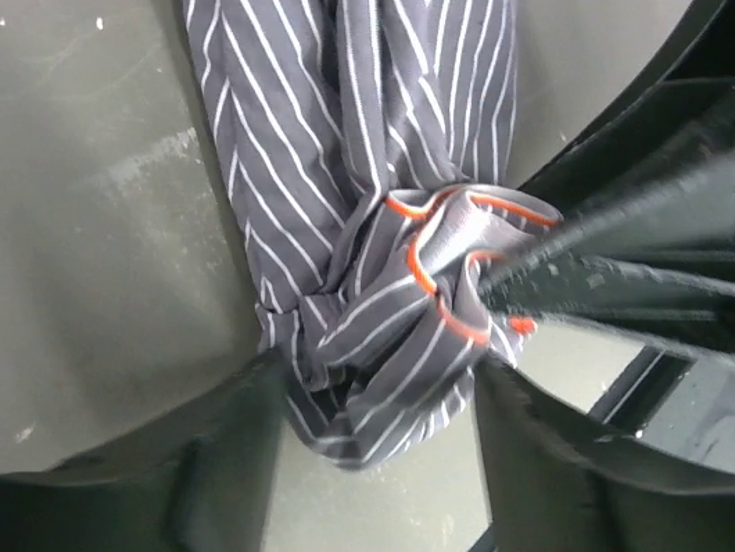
> The spot at pixel (723, 429) farther than the spot at pixel (79, 497) by?
about 28 centimeters
> Compute the depth of the spot at pixel (483, 192) in camera coordinates.
about 14 centimeters
> Is the spot at pixel (616, 255) nearer the camera than the spot at pixel (190, 511) is? True or false?
false
